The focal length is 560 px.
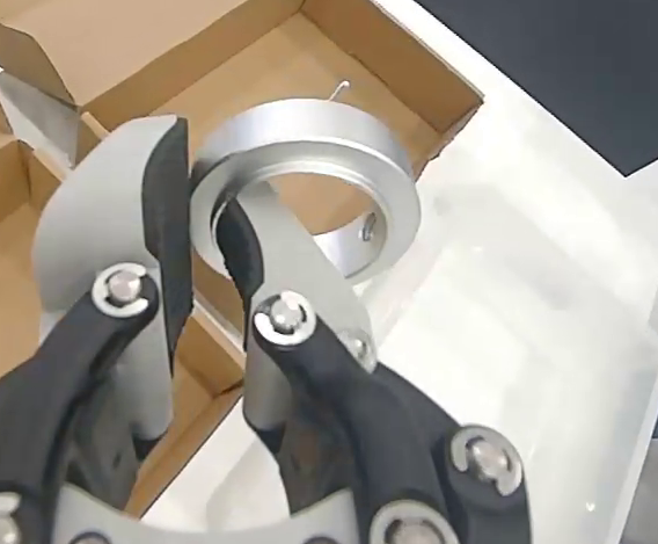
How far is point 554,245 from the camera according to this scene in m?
0.616

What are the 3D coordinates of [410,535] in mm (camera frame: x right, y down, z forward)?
(9, 29, 69)

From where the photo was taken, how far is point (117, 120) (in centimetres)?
41.2

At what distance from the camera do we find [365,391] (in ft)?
0.279

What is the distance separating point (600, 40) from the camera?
1.160m

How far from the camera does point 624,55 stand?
1159 mm

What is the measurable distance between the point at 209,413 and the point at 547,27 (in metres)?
1.150

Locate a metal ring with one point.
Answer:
(334,133)

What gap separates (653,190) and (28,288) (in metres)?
2.124

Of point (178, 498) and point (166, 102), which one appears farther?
point (166, 102)

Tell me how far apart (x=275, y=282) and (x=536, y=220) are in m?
0.564

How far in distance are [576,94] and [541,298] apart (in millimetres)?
864

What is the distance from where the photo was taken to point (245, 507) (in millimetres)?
391

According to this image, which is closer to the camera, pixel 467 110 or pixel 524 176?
pixel 467 110

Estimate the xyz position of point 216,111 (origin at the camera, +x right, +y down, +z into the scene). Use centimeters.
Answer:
(-9.9, -14.3, 48.3)

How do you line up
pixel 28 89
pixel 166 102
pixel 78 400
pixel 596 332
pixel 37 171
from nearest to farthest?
pixel 78 400, pixel 37 171, pixel 28 89, pixel 166 102, pixel 596 332

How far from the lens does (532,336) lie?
55.9cm

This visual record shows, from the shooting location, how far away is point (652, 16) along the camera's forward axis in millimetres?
1086
